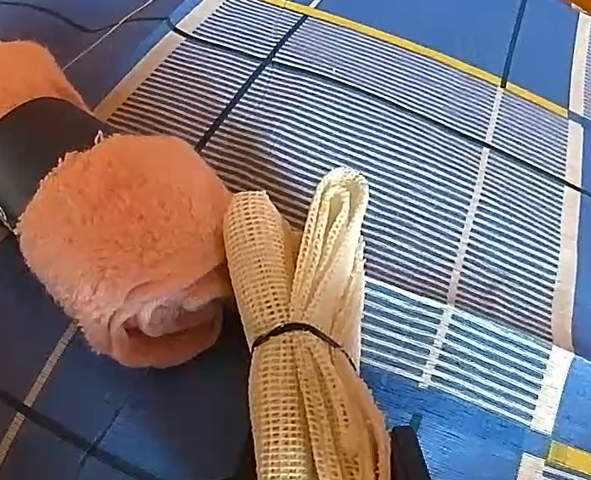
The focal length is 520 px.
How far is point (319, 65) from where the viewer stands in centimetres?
20.7

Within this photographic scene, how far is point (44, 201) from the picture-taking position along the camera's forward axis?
11.5 centimetres

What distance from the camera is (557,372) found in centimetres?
13.8

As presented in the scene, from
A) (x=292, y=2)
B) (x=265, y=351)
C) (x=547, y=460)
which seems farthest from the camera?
(x=292, y=2)

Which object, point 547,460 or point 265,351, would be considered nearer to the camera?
point 265,351

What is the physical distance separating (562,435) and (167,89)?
0.180 meters

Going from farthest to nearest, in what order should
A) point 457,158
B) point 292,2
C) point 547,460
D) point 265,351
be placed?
1. point 292,2
2. point 457,158
3. point 547,460
4. point 265,351

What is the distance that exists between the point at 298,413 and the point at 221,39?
17.1 centimetres

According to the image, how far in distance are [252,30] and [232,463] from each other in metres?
0.176

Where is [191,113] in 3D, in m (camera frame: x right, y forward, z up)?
(-0.038, 0.185, 0.047)

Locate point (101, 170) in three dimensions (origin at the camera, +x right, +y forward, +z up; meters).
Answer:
(-0.046, 0.118, 0.017)

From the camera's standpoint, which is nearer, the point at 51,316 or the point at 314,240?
the point at 314,240

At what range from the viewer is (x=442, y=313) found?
5.71 inches

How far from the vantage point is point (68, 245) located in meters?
0.111

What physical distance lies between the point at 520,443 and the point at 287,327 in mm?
80

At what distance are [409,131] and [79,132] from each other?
0.117 m

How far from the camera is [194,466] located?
117 mm

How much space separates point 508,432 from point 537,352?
0.026 m

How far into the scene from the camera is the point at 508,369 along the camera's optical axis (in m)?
0.138

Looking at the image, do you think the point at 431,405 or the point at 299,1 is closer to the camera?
the point at 431,405

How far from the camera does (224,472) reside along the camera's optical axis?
11.7cm

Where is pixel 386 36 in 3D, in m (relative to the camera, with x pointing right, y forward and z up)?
(0.040, 0.224, 0.094)

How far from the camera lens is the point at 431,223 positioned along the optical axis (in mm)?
168
